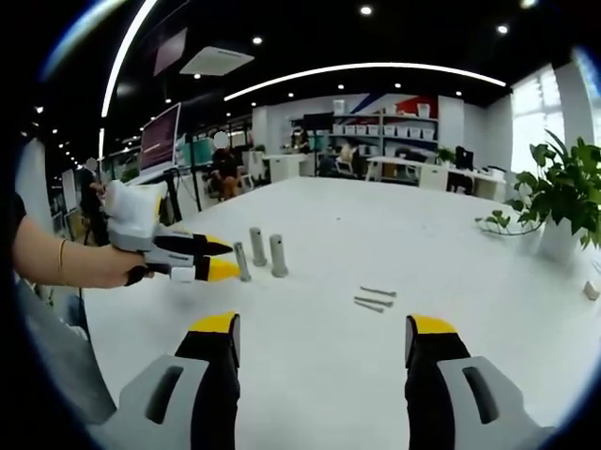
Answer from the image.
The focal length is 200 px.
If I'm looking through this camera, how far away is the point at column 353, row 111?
Close to 4.79 metres.
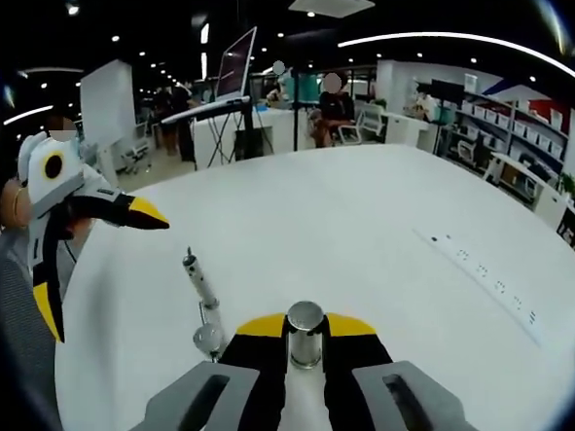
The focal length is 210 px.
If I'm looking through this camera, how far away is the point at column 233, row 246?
Close to 0.26 metres.
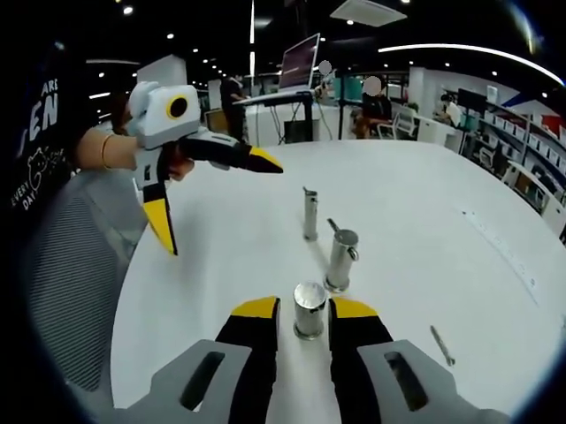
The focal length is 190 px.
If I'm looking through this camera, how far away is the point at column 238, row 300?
Close to 0.16 metres.
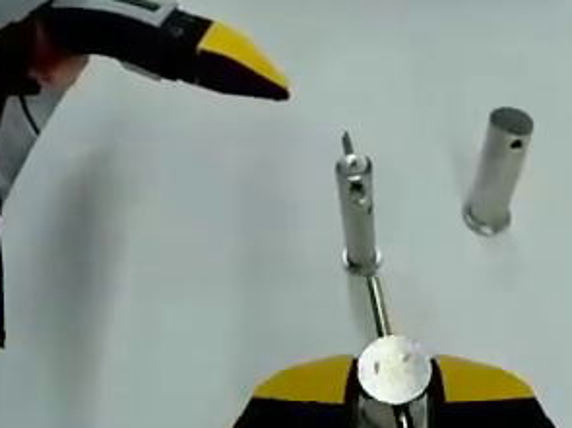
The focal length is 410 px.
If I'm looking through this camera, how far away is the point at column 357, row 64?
Close to 0.30 metres.
